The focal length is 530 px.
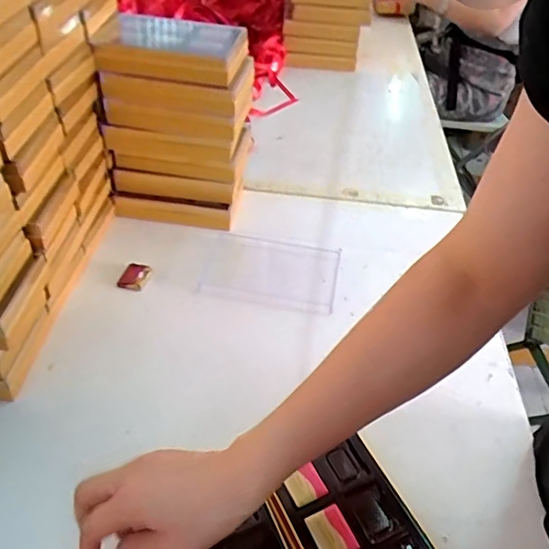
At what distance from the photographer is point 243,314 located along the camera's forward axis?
662mm

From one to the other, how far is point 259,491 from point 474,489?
0.26m

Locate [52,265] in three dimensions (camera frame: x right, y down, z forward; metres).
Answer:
(-0.243, -0.009, 0.583)

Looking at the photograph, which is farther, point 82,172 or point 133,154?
point 133,154

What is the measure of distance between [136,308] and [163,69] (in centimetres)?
28.5

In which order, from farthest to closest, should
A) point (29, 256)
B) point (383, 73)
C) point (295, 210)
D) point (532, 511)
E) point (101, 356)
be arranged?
point (383, 73) → point (295, 210) → point (101, 356) → point (29, 256) → point (532, 511)

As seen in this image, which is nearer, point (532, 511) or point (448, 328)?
point (448, 328)

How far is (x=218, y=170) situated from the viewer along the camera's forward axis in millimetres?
716

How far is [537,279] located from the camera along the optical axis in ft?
1.15

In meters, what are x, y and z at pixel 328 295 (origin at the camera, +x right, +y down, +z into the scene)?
(0.069, 0.027, 0.688)

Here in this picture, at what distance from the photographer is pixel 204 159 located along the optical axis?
2.327 feet

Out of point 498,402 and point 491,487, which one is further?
point 498,402

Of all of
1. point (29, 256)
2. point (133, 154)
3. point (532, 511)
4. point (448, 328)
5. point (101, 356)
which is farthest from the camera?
point (133, 154)

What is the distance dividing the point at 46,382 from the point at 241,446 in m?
0.29

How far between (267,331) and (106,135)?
0.33 meters

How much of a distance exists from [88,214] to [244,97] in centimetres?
25.1

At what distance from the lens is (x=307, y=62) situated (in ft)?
3.99

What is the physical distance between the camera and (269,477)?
357 mm

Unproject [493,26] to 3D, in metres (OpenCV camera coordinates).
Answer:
(0.676, -0.764, 1.643)

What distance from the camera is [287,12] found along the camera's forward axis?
3.915 feet

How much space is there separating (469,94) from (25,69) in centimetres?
159.8

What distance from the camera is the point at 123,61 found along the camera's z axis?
0.64 meters

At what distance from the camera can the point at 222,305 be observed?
2.188 ft
